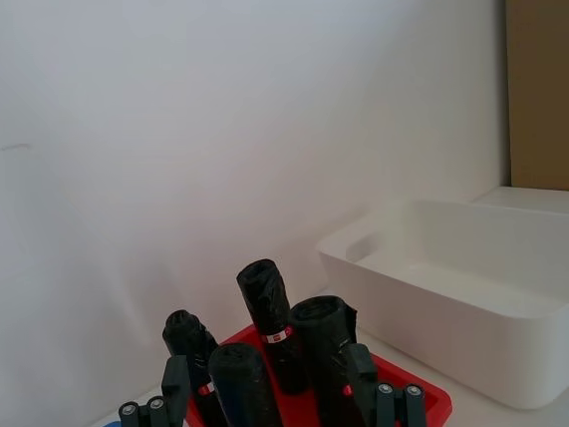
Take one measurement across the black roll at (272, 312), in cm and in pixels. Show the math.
Real size ≈ 15.8 cm
Endpoints: (253, 262), (302, 391)
Apparent size = √((302 − 253)² + (391 − 262)²) = 138 px
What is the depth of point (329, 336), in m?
0.305
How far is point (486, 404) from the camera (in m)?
0.372
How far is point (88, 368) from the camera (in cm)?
49.1
